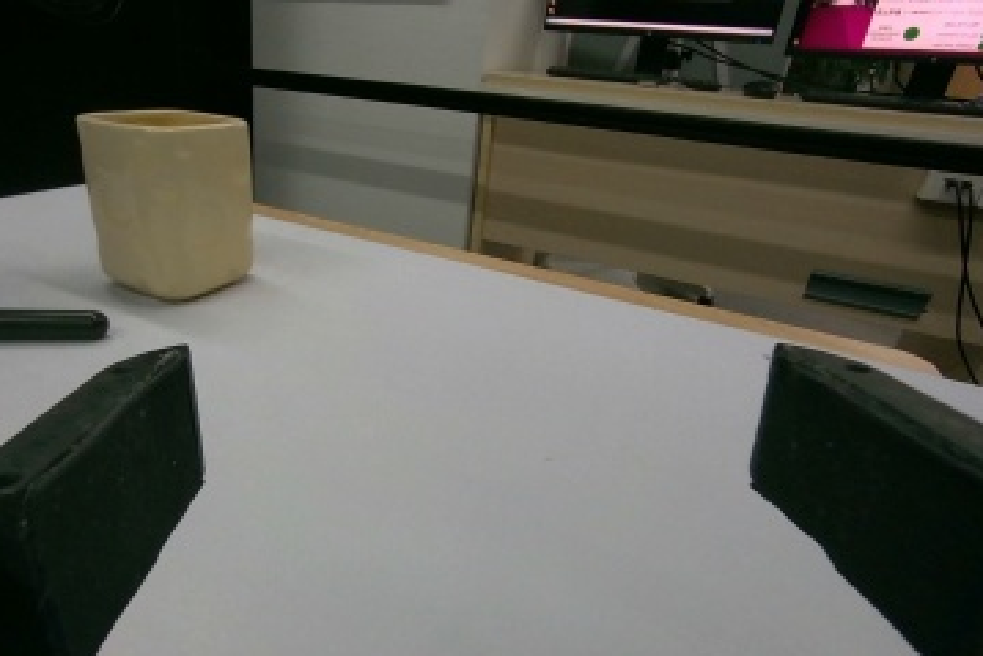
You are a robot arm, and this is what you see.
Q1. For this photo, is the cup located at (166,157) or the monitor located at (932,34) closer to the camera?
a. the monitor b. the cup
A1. b. the cup

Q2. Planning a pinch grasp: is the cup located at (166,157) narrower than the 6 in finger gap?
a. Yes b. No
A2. a. Yes

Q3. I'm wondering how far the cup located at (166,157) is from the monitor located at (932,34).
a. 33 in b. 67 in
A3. b. 67 in

